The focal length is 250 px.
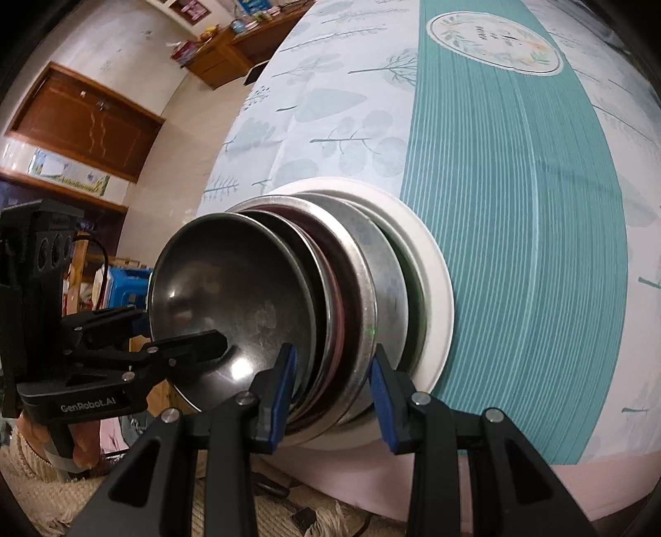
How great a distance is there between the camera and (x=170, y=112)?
2.109 meters

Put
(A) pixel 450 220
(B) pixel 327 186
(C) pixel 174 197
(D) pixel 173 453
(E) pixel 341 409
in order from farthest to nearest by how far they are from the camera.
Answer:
(C) pixel 174 197 → (B) pixel 327 186 → (A) pixel 450 220 → (E) pixel 341 409 → (D) pixel 173 453

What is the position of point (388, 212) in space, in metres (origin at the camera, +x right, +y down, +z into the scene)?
(0.040, -0.052, 0.174)

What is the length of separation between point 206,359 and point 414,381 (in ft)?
0.438

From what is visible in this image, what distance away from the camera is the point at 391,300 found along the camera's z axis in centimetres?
14.3

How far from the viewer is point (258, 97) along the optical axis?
11.21 inches

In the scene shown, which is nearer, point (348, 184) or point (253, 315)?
point (253, 315)

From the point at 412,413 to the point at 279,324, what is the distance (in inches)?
3.68

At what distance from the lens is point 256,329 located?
149 mm

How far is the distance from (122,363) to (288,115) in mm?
297

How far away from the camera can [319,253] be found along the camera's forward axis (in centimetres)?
11.4

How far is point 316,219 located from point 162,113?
12.075ft

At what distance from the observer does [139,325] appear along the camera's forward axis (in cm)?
14.8

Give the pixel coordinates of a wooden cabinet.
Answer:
(86,123)

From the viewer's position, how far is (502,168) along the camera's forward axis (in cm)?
15.8

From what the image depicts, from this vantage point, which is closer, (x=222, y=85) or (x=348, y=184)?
(x=348, y=184)

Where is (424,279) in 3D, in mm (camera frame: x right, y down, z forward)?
(61, -3, 160)

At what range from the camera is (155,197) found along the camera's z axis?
1800 mm
